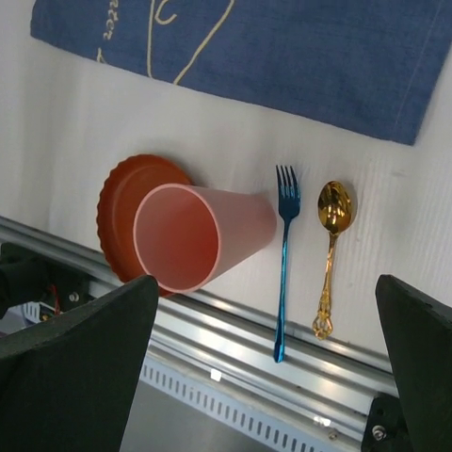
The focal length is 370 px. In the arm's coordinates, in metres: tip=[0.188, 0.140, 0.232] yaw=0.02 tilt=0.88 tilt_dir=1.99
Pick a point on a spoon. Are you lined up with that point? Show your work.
Spoon: at (334, 204)
Where the gripper would land, going straight down: (368, 233)
Gap right in the image ~ -0.026 m
Gap up in the image ~ 0.028 m
Image right, in the arm's axes = (cos(yaw), sin(yaw)) = (cos(0.02), sin(0.02)) = (1.000, 0.020)
Image up, in the arm's axes = (-sin(yaw), cos(yaw)) = (-0.020, 1.000)
Move = gap right * image right + gap up * image up = -0.026 * (1.000, 0.020) + 0.028 * (-0.020, 1.000) = (-0.027, 0.027) m
Target = tip + move = (0.188, 0.140) + (-0.027, 0.027) = (0.161, 0.167) m
Distance to move = sqrt((-0.027)**2 + 0.027**2) = 0.038 m
Lined up (within 0.02 m)? 0.038 >= 0.02, so no
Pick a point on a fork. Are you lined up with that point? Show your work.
Fork: at (288, 187)
Where the gripper would land, going straight down: (368, 233)
Gap right in the image ~ -0.079 m
Gap up in the image ~ 0.044 m
Image right, in the arm's axes = (cos(yaw), sin(yaw)) = (cos(0.02), sin(0.02)) = (1.000, 0.020)
Image up, in the arm's axes = (-sin(yaw), cos(yaw)) = (-0.020, 1.000)
Move = gap right * image right + gap up * image up = -0.079 * (1.000, 0.020) + 0.044 * (-0.020, 1.000) = (-0.080, 0.042) m
Target = tip + move = (0.188, 0.140) + (-0.080, 0.042) = (0.108, 0.182) m
Distance to move = sqrt((-0.080)**2 + 0.042**2) = 0.090 m
Lined up (within 0.02 m)? 0.090 >= 0.02, so no
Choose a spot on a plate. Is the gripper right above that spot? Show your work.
Plate: at (137, 174)
Where the gripper would land, going straight down: (368, 233)
Gap right in the image ~ -0.285 m
Gap up in the image ~ 0.062 m
Image right, in the arm's axes = (cos(yaw), sin(yaw)) = (cos(0.02), sin(0.02)) = (1.000, 0.020)
Image up, in the arm's axes = (-sin(yaw), cos(yaw)) = (-0.020, 1.000)
Move = gap right * image right + gap up * image up = -0.285 * (1.000, 0.020) + 0.062 * (-0.020, 1.000) = (-0.286, 0.056) m
Target = tip + move = (0.188, 0.140) + (-0.286, 0.056) = (-0.098, 0.196) m
Distance to move = sqrt((-0.286)**2 + 0.056**2) = 0.291 m
Lined up (within 0.02 m)? 0.291 >= 0.02, so no
